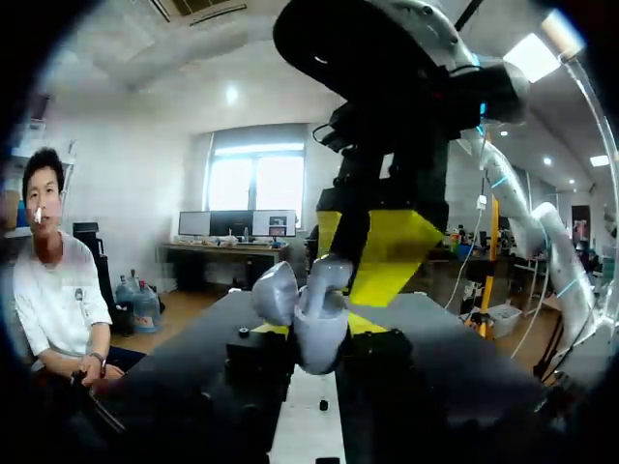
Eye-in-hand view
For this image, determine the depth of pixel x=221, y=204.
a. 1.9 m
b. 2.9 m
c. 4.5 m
b. 2.9 m
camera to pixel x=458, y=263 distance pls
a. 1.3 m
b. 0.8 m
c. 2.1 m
a. 1.3 m
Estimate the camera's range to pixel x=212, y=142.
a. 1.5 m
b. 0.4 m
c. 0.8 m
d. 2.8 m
d. 2.8 m
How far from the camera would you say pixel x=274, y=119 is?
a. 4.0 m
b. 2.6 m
b. 2.6 m
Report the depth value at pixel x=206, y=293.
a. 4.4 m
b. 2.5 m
b. 2.5 m
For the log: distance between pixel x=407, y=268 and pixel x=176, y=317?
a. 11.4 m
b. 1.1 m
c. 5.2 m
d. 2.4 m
d. 2.4 m
